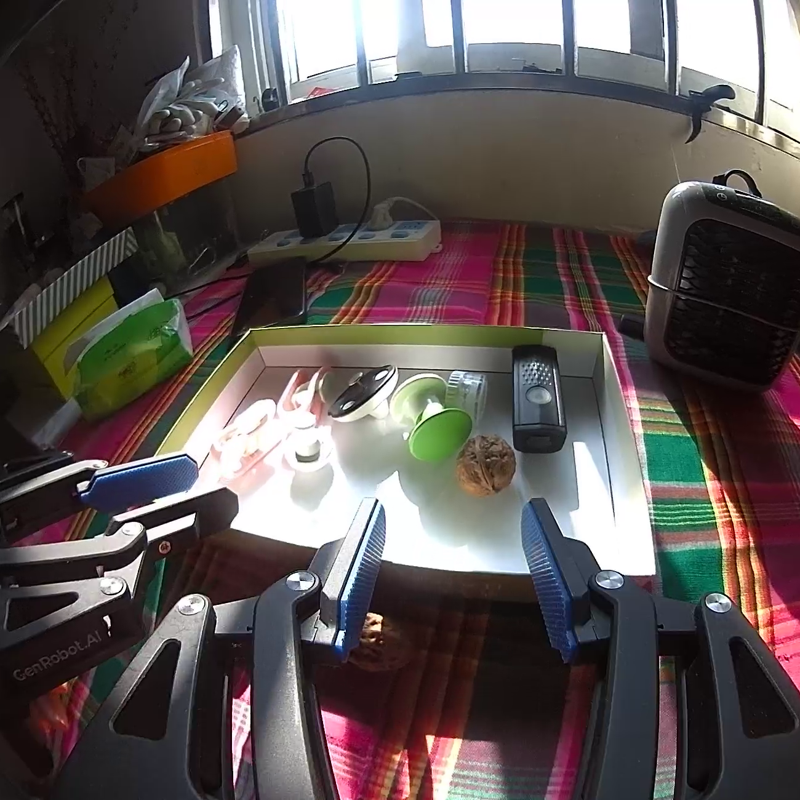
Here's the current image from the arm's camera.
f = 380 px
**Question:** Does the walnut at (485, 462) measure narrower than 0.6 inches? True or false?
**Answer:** False.

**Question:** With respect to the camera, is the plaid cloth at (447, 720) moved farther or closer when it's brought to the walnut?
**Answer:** farther

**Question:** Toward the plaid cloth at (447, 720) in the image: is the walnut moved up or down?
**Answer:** down

